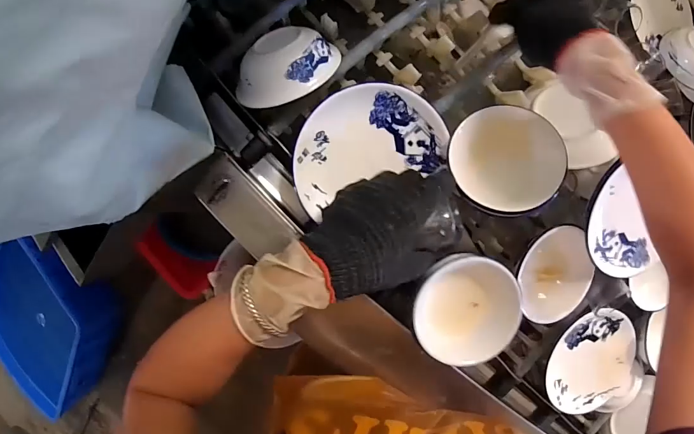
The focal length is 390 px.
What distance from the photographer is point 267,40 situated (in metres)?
0.355

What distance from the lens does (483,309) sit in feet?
1.251

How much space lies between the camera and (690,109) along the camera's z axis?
0.374m

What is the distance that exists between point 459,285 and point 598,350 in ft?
0.785

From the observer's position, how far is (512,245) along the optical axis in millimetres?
417

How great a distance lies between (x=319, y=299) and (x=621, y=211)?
1.118 ft

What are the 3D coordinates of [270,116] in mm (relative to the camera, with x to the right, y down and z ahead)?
(-86, -106, 409)

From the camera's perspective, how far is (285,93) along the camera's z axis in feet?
1.142

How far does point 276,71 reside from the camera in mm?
346

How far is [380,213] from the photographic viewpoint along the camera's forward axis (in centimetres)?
30.2

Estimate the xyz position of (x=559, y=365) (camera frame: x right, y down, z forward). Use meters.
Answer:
(0.261, 0.190, 0.417)

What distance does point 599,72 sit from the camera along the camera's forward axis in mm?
243

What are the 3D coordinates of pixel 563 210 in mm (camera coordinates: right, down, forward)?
(245, -10, 398)

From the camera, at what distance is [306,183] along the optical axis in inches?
14.64
